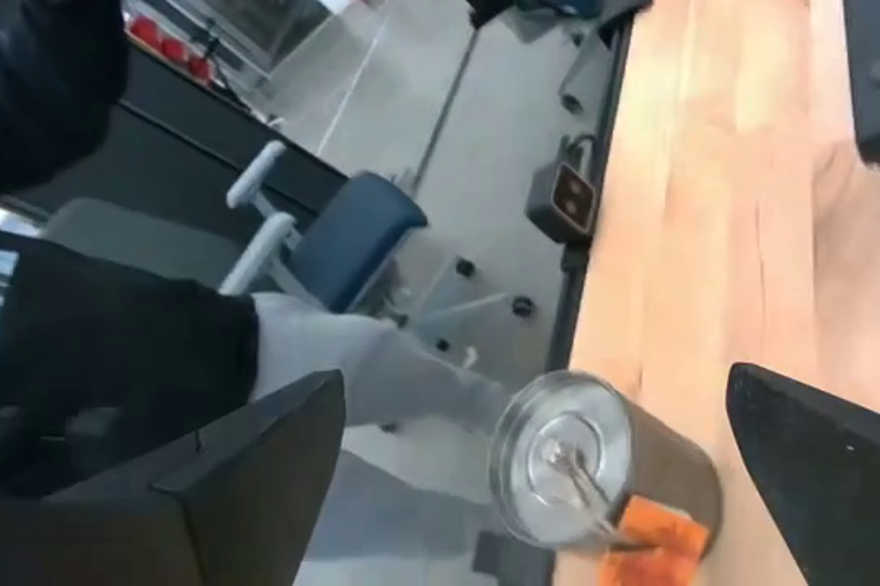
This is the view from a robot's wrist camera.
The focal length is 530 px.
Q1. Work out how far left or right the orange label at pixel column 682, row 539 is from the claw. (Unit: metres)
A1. right by 0.067

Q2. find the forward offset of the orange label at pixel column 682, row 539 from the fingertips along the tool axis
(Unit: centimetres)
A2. 6.8

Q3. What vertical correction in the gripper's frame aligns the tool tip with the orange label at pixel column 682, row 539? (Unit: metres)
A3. down by 0.111

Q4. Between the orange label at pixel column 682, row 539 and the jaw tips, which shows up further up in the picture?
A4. the jaw tips

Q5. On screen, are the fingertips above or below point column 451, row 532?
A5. above

